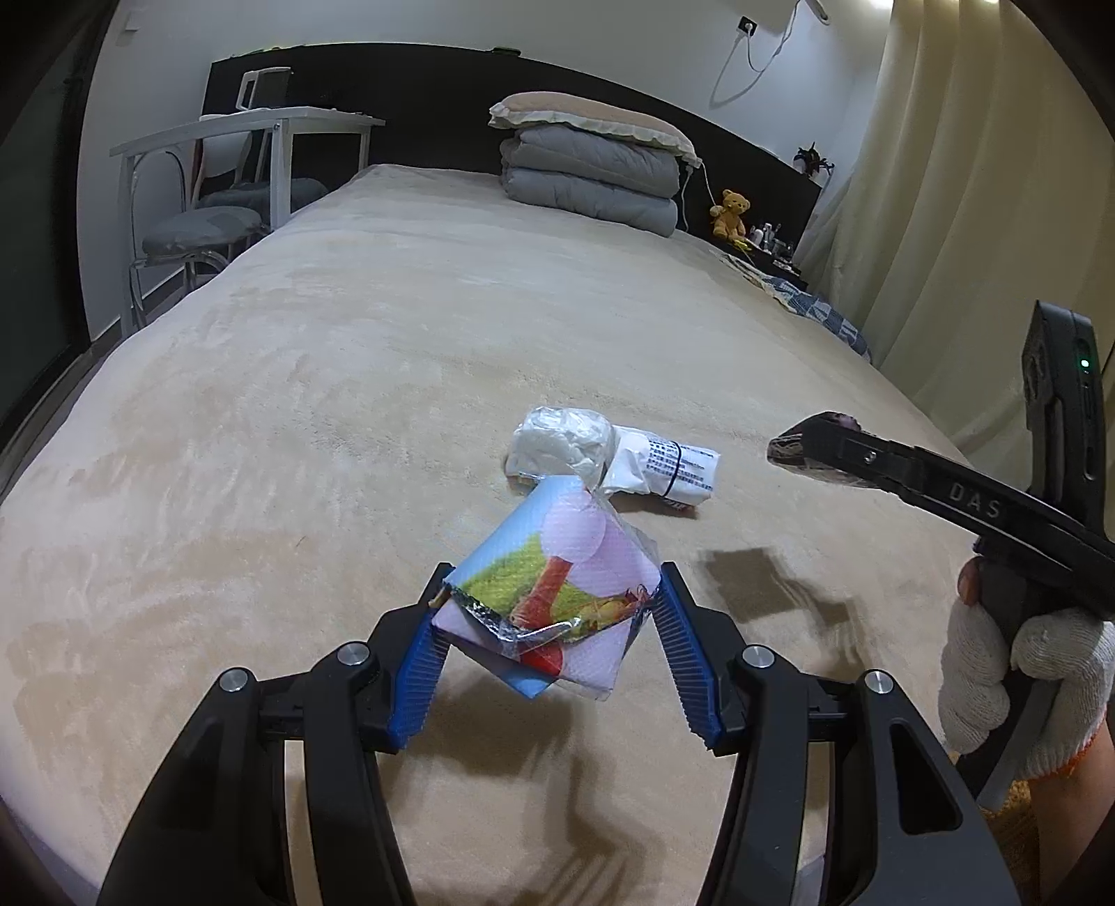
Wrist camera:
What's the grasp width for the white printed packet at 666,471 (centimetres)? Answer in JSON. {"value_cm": 3.5}
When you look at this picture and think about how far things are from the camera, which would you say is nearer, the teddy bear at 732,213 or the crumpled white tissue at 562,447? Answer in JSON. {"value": "crumpled white tissue"}
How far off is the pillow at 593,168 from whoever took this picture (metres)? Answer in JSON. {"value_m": 1.142}
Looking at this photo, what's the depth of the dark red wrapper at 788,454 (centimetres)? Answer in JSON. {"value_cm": 19.2}
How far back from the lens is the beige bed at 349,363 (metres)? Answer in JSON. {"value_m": 0.267}
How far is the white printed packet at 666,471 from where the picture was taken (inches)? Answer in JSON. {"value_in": 10.0}
